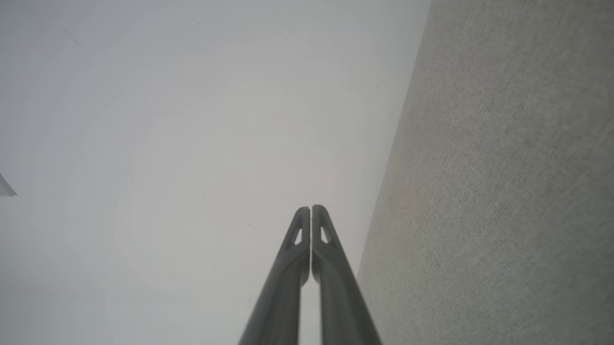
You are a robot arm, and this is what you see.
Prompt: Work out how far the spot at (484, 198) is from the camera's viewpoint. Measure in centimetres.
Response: 17.4 centimetres

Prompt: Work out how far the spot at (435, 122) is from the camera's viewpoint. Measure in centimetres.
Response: 24.9 centimetres

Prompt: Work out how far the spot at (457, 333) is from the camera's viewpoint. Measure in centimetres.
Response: 20.3 centimetres

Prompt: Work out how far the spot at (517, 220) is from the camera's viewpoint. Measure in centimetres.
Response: 14.6 centimetres

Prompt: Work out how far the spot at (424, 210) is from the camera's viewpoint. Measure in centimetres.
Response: 26.2 centimetres

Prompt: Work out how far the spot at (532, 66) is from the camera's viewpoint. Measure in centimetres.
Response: 13.6 centimetres

